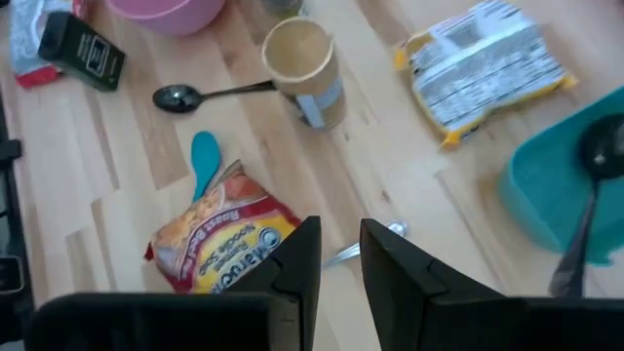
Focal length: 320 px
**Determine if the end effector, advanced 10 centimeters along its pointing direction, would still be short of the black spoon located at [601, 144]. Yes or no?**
yes

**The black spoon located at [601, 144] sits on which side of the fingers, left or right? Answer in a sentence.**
The side of the gripper that the black spoon located at [601, 144] is on is the right.

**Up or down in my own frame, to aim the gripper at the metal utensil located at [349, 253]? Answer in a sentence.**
For pointing at the metal utensil located at [349, 253], the required vertical shift in the end effector's frame is down.

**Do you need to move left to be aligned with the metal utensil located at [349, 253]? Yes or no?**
no

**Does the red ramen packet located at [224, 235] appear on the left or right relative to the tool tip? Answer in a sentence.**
The red ramen packet located at [224, 235] is positioned to the gripper's left.

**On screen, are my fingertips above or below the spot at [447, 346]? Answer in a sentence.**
The fingertips appear above the spot at [447, 346] in the image.

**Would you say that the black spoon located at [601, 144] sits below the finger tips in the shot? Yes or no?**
No.

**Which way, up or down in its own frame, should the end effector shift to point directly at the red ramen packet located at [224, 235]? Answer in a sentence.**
In the gripper's frame, pointing straight at the red ramen packet located at [224, 235] requires the gripper to move down.

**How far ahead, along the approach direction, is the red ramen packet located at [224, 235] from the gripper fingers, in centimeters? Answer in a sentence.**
The approach-axis offset between the TCP and the red ramen packet located at [224, 235] is 16.0 centimeters.

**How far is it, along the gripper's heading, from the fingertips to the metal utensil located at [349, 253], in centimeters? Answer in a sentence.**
The forward offset of the metal utensil located at [349, 253] from the gripper's fingertips along the tool axis is 16.9 centimeters.

